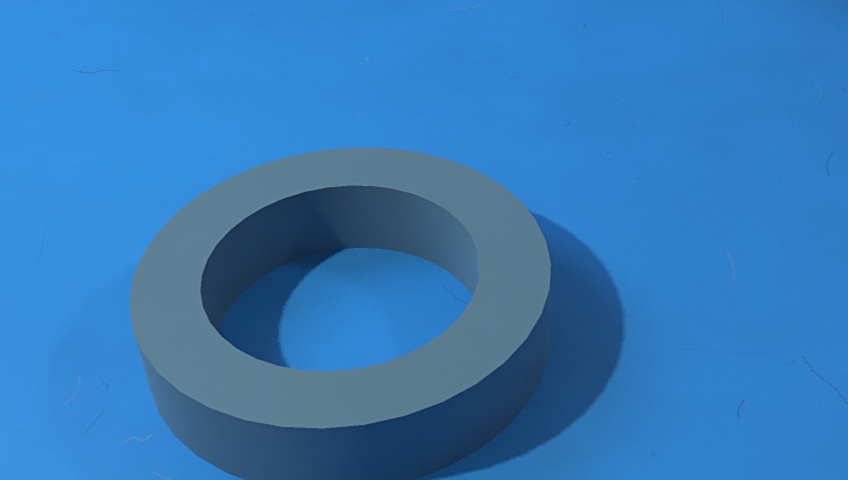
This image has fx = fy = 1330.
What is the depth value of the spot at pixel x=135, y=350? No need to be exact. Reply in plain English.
I'd estimate 15 inches.
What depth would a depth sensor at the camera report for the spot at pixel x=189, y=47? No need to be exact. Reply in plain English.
20 inches.
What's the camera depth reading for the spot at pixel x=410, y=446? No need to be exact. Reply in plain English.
It's roughly 13 inches from the lens.
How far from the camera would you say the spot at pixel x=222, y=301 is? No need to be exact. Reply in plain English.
Close to 15 inches.
